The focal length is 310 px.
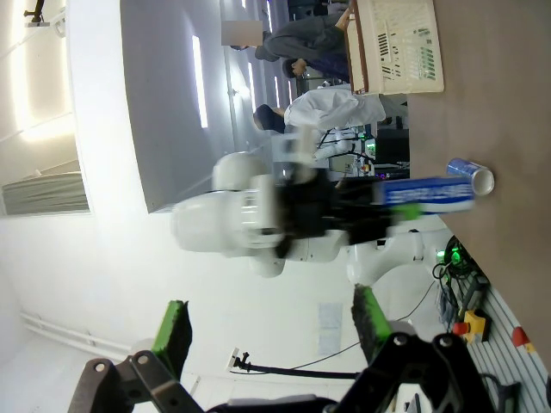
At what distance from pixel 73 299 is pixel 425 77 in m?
3.622

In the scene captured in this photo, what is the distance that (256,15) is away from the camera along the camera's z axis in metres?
3.957

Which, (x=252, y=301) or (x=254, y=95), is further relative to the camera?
(x=254, y=95)

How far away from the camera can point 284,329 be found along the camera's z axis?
7.914ft

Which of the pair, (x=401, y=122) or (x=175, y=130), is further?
(x=401, y=122)

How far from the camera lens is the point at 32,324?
10.477 ft

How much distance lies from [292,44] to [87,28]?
1.628m

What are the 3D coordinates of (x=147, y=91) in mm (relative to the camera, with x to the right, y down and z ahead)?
(-1035, -975, 2225)

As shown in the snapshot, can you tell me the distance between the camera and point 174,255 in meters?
2.322

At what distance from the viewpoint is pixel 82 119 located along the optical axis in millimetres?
2072

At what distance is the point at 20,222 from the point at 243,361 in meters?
3.352

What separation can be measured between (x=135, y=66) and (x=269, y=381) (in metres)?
3.027

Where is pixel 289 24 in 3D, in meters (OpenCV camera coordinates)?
(0.091, -1.235, 1.777)

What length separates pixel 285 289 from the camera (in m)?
2.265

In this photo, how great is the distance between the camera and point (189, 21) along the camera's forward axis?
9.485 feet

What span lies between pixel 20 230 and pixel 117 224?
163.4 centimetres

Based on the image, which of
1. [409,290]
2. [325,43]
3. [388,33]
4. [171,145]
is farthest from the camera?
[171,145]

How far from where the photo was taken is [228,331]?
2520 mm

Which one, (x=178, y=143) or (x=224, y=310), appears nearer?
(x=224, y=310)

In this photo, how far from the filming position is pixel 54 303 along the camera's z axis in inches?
115.25

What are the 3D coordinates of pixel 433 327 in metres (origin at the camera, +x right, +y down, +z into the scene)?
(1.127, 0.823, 1.910)

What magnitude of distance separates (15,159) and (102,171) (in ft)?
6.439

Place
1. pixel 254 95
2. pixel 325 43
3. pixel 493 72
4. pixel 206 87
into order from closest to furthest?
1. pixel 493 72
2. pixel 325 43
3. pixel 206 87
4. pixel 254 95
